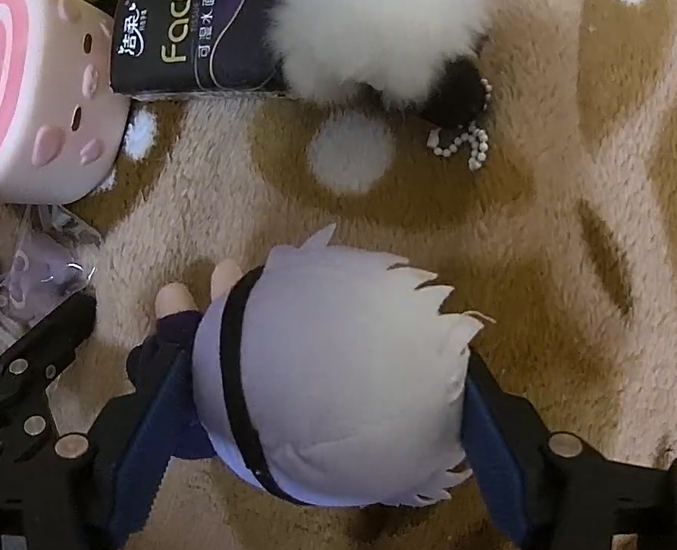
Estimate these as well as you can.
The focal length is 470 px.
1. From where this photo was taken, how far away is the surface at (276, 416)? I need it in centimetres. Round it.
9 centimetres
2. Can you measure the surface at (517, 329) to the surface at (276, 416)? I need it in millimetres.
74 millimetres
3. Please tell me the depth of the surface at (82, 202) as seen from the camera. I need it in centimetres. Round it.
16 centimetres
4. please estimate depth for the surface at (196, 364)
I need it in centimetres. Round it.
11 centimetres
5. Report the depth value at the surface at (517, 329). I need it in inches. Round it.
5 inches
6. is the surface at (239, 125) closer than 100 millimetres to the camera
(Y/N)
N
